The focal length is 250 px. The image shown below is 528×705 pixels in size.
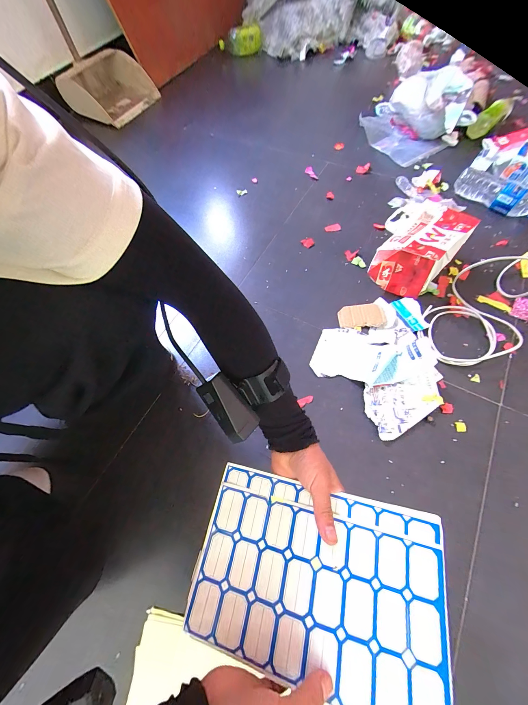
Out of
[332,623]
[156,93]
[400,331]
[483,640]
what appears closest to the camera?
[332,623]

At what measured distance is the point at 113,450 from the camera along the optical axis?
474 mm

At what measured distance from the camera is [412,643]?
0.217 m

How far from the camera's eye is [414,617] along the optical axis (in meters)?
0.225

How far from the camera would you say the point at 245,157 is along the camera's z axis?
87.4 cm

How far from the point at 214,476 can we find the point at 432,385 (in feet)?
1.459

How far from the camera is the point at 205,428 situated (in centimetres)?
49.2

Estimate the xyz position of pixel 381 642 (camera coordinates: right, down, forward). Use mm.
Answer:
(101, 250, 218)

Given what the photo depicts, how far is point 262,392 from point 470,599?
17.57 inches

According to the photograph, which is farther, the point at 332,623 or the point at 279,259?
the point at 279,259

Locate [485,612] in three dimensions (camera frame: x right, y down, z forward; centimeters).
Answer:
(31.4, 36.9, 35.9)

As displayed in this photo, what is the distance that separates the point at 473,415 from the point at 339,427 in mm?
247

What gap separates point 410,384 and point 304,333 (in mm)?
236

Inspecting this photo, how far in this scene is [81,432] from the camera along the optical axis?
46.4 cm

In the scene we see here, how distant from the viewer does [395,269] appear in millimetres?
550

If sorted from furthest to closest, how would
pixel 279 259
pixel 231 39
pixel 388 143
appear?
pixel 231 39
pixel 388 143
pixel 279 259

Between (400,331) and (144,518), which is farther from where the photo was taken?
(400,331)

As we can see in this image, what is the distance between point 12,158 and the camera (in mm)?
124

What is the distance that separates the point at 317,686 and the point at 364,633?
5.5cm

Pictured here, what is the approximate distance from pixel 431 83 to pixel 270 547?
1256 millimetres

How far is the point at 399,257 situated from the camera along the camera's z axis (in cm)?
52.9

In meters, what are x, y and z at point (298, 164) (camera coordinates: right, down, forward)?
(0.119, -0.644, 0.866)

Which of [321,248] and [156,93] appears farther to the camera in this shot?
[156,93]
